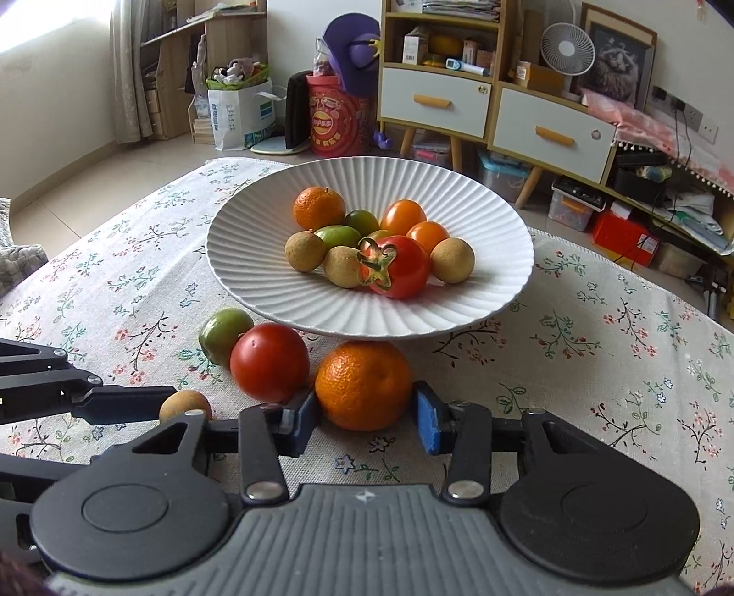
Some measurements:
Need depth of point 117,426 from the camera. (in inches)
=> 5.6 inches.
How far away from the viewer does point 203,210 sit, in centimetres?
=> 30.4 centimetres.
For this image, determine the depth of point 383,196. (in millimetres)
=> 270 millimetres.
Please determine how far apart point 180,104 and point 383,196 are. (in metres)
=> 2.088 metres.
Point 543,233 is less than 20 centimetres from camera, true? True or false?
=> False.
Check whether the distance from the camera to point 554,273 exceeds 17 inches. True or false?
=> False.
